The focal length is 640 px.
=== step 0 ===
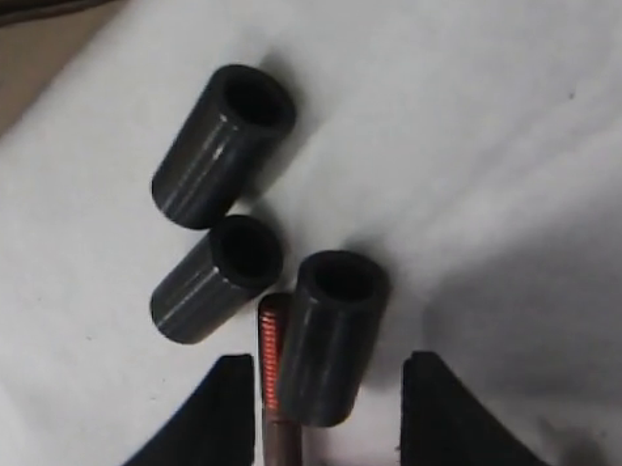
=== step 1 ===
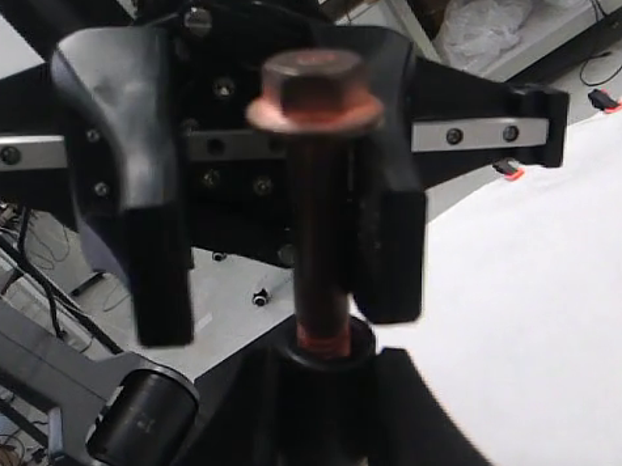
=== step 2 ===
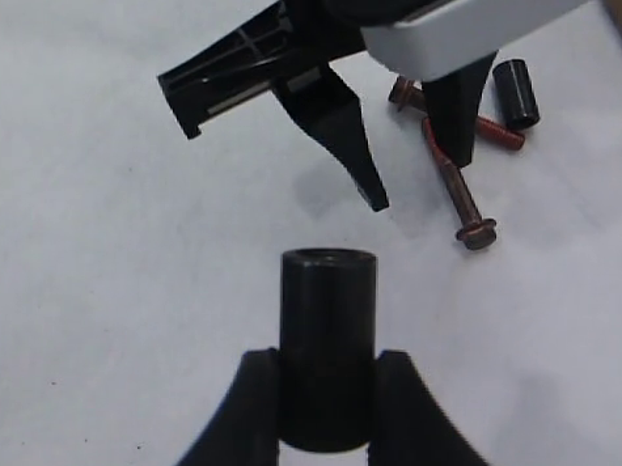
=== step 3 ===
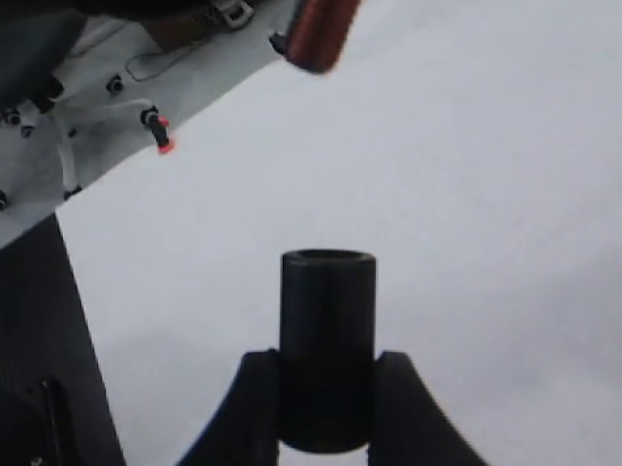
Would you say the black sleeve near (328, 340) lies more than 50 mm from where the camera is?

Yes.

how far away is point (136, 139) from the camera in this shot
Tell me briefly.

2335 mm from the camera.

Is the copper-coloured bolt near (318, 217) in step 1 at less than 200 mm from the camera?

Yes.

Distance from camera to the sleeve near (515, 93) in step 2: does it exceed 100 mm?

Yes.

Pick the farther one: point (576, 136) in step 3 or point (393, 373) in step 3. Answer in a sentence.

Point (576, 136) in step 3 is farther.

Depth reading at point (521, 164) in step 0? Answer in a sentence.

That's 101 mm.

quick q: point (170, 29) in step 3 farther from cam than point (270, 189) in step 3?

Yes.

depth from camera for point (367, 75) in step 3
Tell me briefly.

628 mm or so.

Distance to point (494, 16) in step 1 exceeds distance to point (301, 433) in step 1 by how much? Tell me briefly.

by 2448 mm

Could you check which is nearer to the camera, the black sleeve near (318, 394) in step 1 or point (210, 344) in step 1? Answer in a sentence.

The black sleeve near (318, 394) in step 1 is closer.

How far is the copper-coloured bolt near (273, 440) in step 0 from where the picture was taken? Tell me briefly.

Depth: 153 mm.

